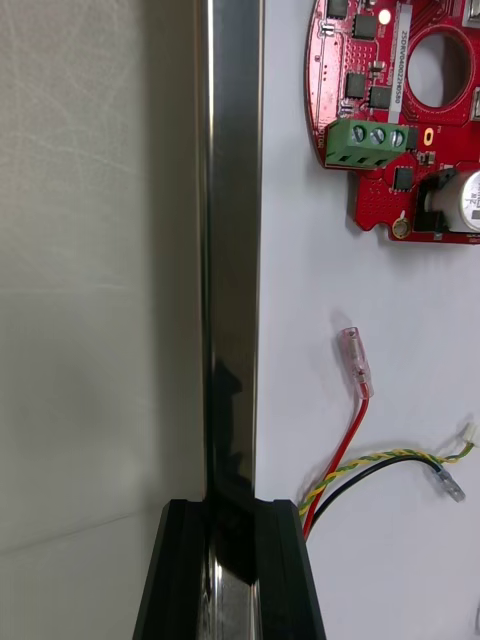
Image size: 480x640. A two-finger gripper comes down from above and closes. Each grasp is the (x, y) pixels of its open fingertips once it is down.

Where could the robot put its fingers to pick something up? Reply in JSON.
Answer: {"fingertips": [[355, 208], [375, 76]]}

